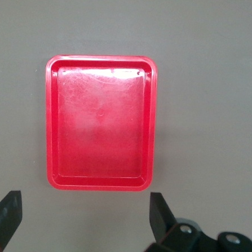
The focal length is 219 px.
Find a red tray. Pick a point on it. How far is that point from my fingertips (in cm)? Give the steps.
Where the fingertips would meet: pixel (88, 197), depth ≈ 16.4 cm
Red tray: pixel (100, 122), depth ≈ 55.7 cm
Forward = object depth - fingertip depth = 55.7 - 16.4 = 39.3 cm
Right of the fingertips ≈ 0.5 cm
Down from the fingertips ≈ -4.7 cm
Distance = √(forward² + right² + down²) = √(39.3² + 0.5² + (-4.7)²) = 39.6 cm
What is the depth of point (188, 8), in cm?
52.6
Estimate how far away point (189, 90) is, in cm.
54.8
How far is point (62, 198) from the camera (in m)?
0.585
